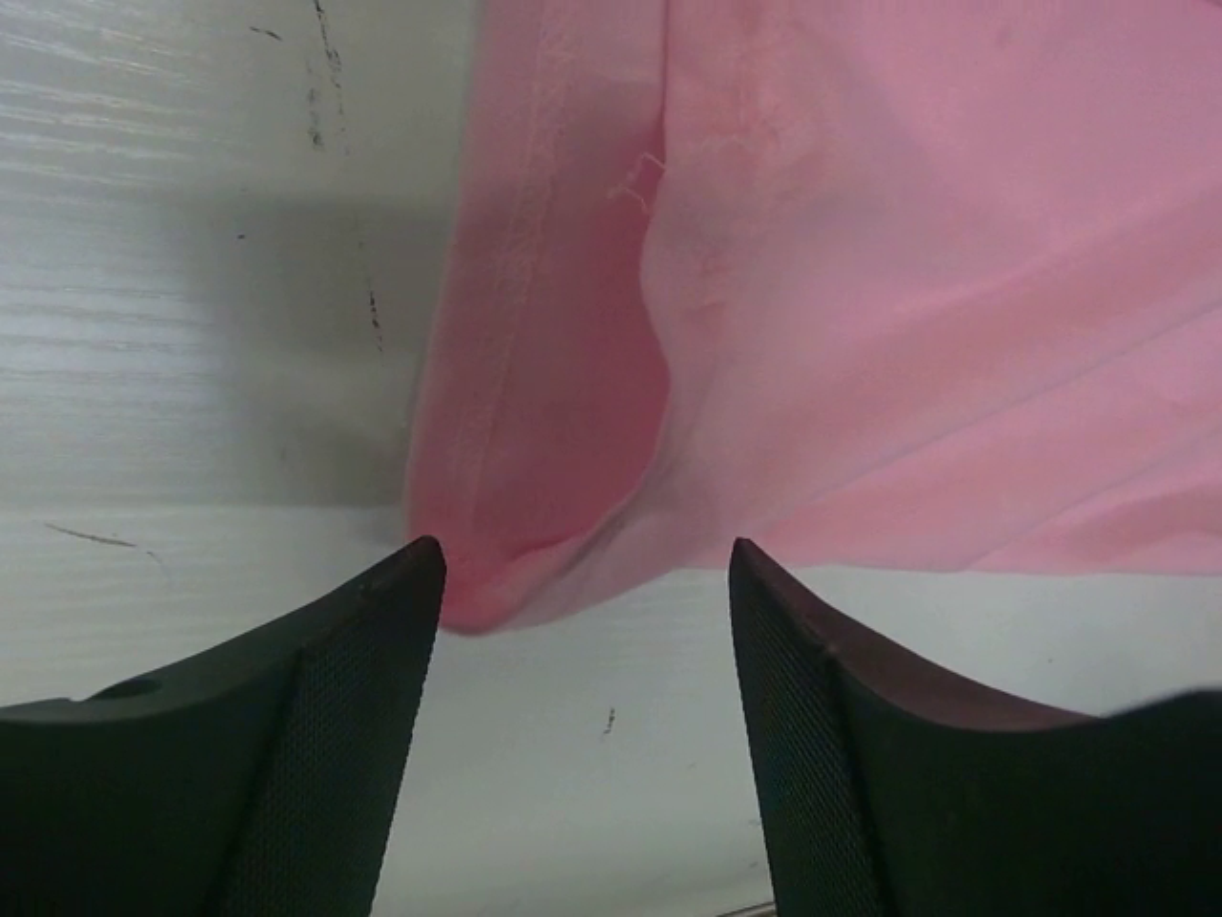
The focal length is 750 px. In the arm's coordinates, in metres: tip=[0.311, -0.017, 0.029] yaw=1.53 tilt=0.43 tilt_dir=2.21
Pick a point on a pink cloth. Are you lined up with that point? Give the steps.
Pink cloth: pixel (898, 323)
Going straight down, the gripper lands at: (557, 500)
Offset right in the image ≈ 0.078 m
Offset up in the image ≈ 0.031 m
Image right, in the arm's axes = (cos(yaw), sin(yaw)) = (cos(1.53), sin(1.53)) = (0.041, 0.999)
Image up, in the arm's axes = (-sin(yaw), cos(yaw)) = (-0.999, 0.041)
Move = offset right * image right + offset up * image up = 0.078 * (0.041, 0.999) + 0.031 * (-0.999, 0.041) = (-0.028, 0.079) m
Goal = tip + move = (0.311, -0.017) + (-0.028, 0.079) = (0.283, 0.062) m
Length of the move = sqrt((-0.028)^2 + 0.079^2) = 0.084 m
Lined up (within 0.02 m)? 0.084 >= 0.02, so no
